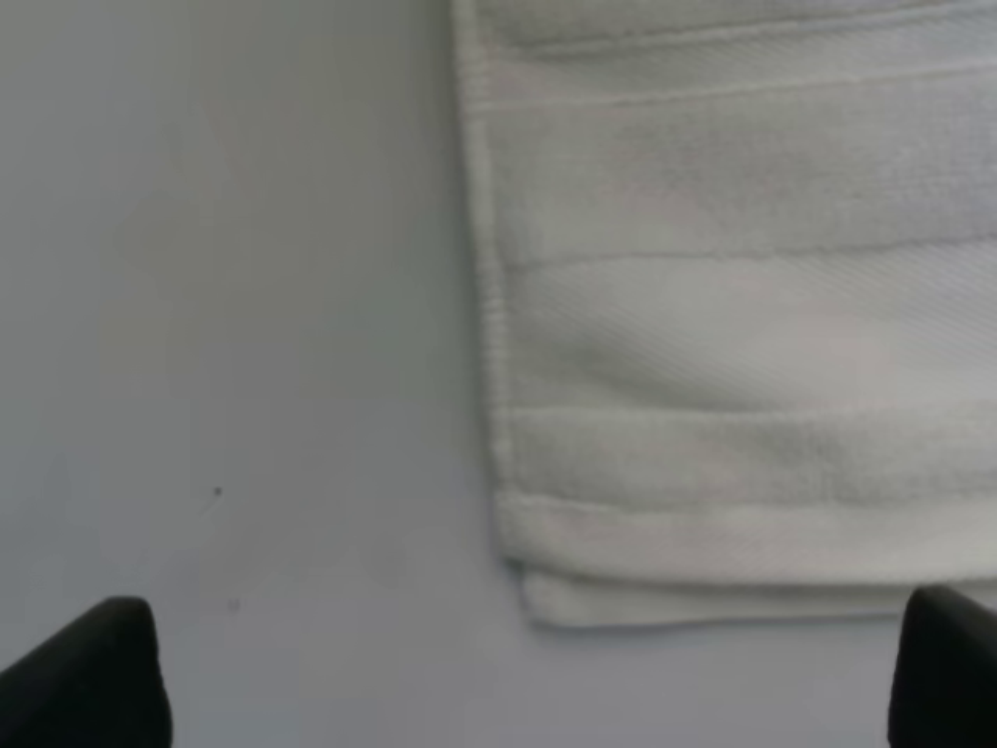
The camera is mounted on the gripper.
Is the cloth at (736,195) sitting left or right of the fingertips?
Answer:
It's right for the cloth.
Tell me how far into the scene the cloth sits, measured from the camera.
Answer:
Roughly 17.5 cm.
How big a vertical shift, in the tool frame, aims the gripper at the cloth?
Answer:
That's 3.9 cm up, gripper frame.
